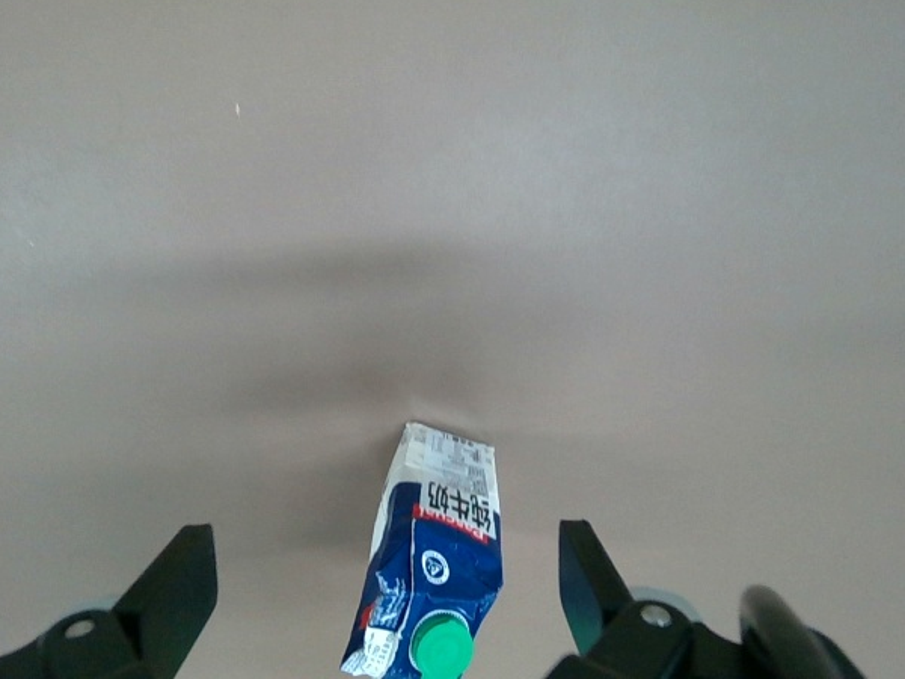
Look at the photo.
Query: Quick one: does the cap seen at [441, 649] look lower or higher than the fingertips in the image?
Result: Lower
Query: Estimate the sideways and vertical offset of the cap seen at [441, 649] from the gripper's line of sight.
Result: Right 20 millimetres, down 125 millimetres
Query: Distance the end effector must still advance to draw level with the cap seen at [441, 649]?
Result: Roughly 121 millimetres
